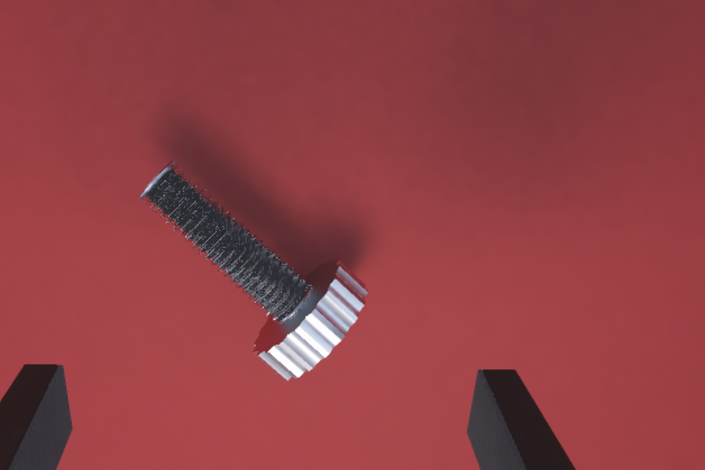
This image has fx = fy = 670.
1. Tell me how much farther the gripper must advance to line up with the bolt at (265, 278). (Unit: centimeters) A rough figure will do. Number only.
5
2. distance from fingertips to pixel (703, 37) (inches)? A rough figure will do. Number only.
6
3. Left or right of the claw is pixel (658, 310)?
right
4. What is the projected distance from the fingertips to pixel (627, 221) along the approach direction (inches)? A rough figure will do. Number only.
3
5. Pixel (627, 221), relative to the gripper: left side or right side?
right
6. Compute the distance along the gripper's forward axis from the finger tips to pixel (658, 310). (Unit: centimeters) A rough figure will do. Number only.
6
